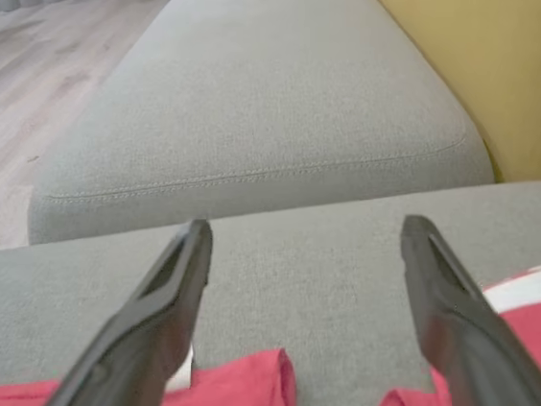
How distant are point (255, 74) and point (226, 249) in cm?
36.9

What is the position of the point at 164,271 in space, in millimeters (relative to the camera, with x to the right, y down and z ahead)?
(-21, 13, 95)

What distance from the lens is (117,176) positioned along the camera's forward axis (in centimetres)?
54.3

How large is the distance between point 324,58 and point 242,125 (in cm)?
20.4

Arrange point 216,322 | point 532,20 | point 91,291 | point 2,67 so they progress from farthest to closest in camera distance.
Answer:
1. point 2,67
2. point 532,20
3. point 91,291
4. point 216,322

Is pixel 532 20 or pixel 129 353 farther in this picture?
pixel 532 20

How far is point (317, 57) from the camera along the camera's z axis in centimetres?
69.0

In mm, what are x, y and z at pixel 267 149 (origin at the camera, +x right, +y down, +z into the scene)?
(-3, -61, 534)

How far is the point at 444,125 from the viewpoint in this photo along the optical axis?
53.6cm

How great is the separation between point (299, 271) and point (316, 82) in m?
0.366

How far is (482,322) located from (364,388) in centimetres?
18.1

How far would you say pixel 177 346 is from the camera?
88 millimetres

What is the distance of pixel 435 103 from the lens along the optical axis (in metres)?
0.571

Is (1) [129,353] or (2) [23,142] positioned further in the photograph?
(2) [23,142]

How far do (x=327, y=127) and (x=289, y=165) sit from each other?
6.9cm

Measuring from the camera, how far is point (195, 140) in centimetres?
55.9

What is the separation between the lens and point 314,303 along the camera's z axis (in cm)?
29.4

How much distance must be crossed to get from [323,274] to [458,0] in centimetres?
50.1

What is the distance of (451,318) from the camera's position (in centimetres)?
8.0

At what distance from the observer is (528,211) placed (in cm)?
35.7

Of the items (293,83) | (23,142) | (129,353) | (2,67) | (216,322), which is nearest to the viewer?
(129,353)

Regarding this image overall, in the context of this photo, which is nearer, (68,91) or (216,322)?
(216,322)

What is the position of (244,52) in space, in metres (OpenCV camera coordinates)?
(-0.041, -0.236, 0.741)
